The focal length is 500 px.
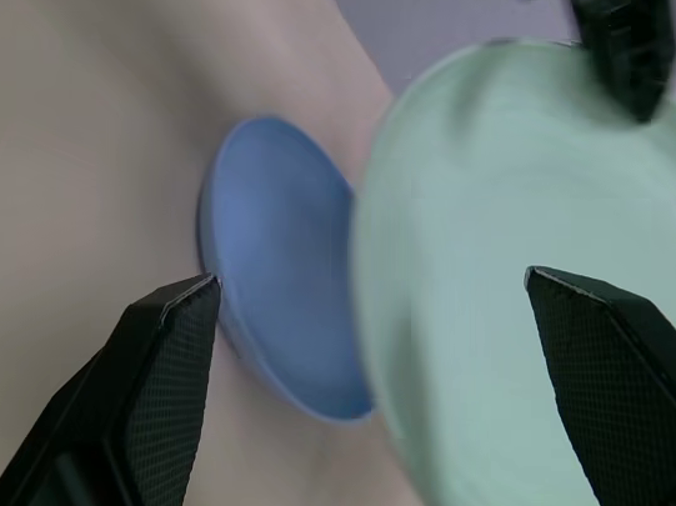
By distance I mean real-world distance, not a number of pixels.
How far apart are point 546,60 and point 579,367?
0.145m

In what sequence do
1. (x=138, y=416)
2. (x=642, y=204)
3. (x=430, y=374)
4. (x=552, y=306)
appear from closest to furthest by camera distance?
(x=138, y=416), (x=552, y=306), (x=430, y=374), (x=642, y=204)

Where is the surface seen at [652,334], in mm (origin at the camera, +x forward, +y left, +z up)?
(71, -45, -12)

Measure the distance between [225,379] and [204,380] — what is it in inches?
5.70

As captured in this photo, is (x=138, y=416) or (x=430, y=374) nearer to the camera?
(x=138, y=416)

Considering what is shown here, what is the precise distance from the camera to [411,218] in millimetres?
149

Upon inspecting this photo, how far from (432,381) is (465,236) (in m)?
0.049

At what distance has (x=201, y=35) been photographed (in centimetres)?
30.2

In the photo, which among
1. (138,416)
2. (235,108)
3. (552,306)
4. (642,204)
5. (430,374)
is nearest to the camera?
(138,416)

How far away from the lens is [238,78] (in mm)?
325

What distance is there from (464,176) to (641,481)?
0.371 ft

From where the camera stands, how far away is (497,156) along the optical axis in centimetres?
17.5

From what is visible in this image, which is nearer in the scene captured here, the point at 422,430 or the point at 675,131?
the point at 422,430

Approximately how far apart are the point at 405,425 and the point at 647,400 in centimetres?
6.1

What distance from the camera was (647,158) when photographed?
0.205 m

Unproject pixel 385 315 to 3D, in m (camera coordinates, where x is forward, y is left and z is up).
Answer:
(0.132, -0.013, -0.017)

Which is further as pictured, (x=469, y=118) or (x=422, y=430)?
(x=469, y=118)

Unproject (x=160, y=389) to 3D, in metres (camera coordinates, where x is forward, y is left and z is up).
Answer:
(0.068, 0.025, -0.019)

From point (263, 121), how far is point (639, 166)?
0.197m

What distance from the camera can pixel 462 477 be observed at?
0.408 ft

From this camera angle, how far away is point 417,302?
0.141 m

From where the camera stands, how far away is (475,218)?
163 mm

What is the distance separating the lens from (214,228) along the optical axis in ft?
0.768
